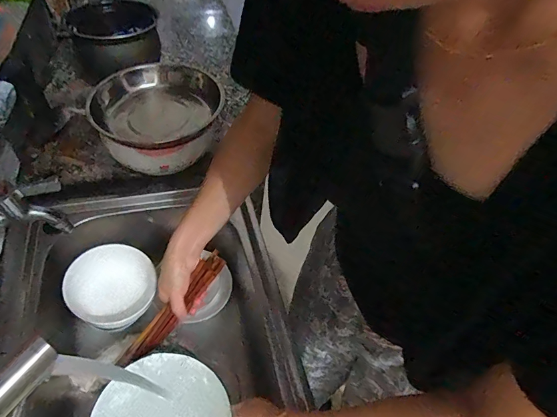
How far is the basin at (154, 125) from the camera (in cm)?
67.0
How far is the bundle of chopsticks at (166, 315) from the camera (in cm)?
55.3
